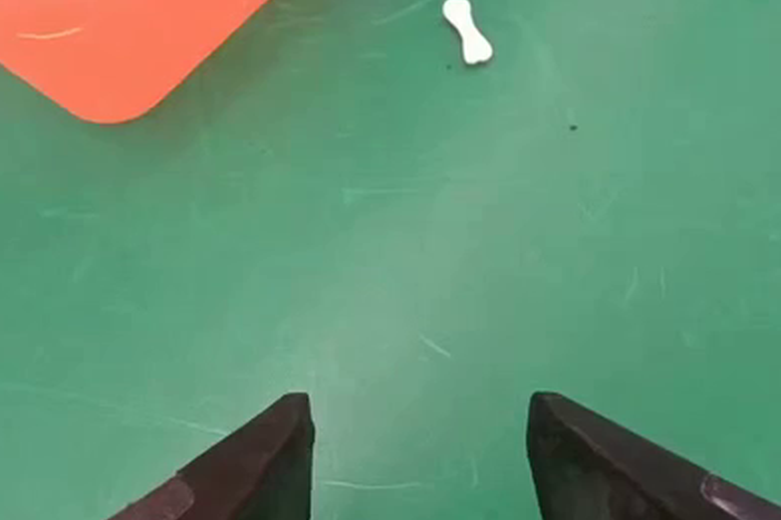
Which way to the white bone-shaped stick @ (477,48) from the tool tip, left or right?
Right

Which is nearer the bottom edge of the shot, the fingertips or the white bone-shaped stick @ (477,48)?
The fingertips

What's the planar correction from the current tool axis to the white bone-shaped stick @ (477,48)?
0.029 m right / 0.066 m up

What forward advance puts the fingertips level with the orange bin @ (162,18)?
0.116 m

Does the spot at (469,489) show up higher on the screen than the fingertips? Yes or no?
No

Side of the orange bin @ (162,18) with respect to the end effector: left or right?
Left

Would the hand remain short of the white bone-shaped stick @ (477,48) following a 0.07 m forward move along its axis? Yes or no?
Yes

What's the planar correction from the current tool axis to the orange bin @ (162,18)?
0.070 m left / 0.073 m up

